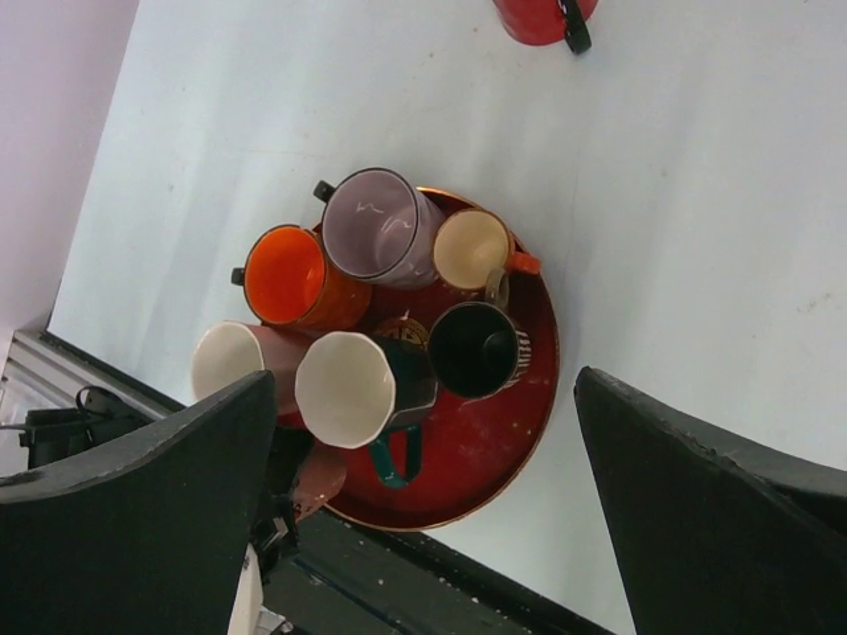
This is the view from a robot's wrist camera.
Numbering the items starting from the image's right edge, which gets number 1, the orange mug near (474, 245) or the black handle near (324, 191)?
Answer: The orange mug.
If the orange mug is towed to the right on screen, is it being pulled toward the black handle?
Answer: No.
